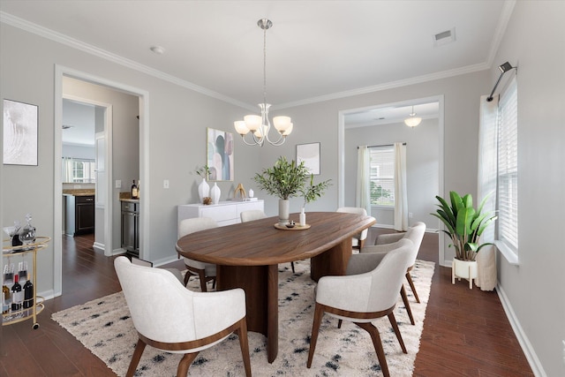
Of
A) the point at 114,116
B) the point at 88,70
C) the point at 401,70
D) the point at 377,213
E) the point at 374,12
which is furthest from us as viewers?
the point at 377,213

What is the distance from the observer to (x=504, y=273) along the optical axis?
2611 mm

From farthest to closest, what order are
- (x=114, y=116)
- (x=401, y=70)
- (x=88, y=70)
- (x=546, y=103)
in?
(x=114, y=116) → (x=401, y=70) → (x=88, y=70) → (x=546, y=103)

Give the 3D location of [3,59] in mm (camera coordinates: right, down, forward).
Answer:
(-2556, -1179, 2414)

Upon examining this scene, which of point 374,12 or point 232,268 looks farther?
point 374,12

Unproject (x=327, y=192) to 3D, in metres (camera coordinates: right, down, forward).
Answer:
(0.81, 0.08, 4.82)

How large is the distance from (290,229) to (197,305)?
1151 millimetres

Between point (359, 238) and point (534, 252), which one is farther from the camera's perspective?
point (359, 238)

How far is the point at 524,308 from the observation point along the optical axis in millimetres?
1925

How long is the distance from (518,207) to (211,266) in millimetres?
2593

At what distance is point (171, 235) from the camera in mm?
3947

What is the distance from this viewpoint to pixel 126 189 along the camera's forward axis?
4.53m

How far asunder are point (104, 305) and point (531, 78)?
395cm

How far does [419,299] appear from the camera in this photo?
260cm

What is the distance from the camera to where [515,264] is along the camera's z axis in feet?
6.93

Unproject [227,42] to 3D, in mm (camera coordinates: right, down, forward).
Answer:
(-613, -1619, 2934)

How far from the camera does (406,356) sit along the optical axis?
174 centimetres

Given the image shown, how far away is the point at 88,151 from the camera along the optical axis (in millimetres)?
10195

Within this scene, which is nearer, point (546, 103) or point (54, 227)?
point (546, 103)

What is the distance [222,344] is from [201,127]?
11.2 feet

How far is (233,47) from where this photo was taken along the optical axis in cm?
303

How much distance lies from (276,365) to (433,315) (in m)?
1.51

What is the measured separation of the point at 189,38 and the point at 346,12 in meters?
1.64
